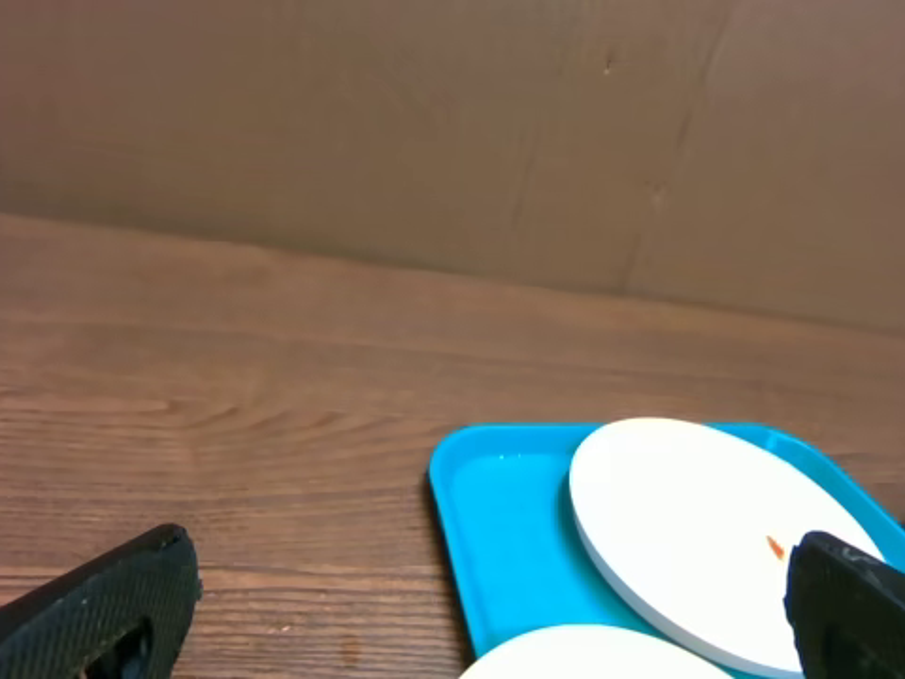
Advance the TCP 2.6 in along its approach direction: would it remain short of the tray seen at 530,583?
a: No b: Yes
b
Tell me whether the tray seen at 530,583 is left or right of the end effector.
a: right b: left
a
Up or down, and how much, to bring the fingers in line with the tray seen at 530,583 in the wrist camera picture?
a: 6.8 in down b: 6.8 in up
a
